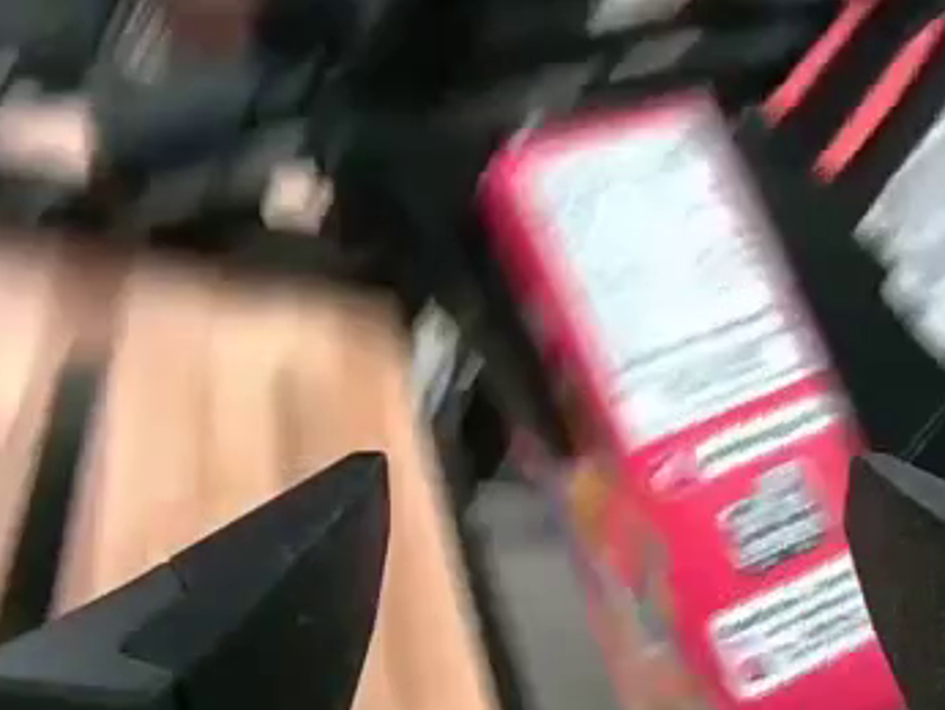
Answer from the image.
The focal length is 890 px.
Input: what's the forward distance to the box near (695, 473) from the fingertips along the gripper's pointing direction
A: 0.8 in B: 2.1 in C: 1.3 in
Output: B
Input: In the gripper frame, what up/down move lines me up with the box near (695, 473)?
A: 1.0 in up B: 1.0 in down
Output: B
